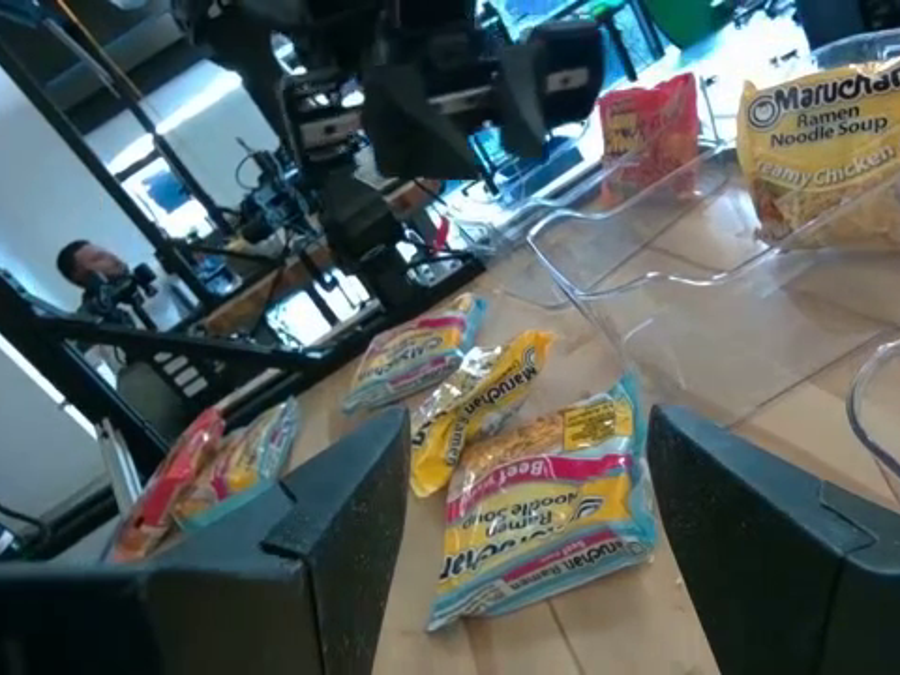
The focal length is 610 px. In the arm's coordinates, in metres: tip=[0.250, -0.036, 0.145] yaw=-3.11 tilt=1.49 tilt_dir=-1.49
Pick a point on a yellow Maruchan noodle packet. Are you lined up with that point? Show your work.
Yellow Maruchan noodle packet: pixel (840, 128)
Going straight down, the gripper lands: below the picture
Offset right in the picture ≈ 0.181 m
Offset up in the picture ≈ 0.284 m
Picture right, in the arm's axes = (cos(yaw), sin(yaw)) = (cos(-3.11), sin(-3.11)) = (-1.000, -0.032)
Picture up, in the arm's axes = (-sin(yaw), cos(yaw)) = (0.032, -1.000)
Move = offset right × picture right + offset up × picture up = 0.181 × (-1.000, -0.032) + 0.284 × (0.032, -1.000) = (-0.172, -0.290) m
Target = tip + move = (0.250, -0.036) + (-0.172, -0.290) = (0.078, -0.326) m
Length of the move = √((-0.172)² + (-0.290)²) = 0.337 m
Lined up (within 0.02 m)? 0.337 ≥ 0.02, so no
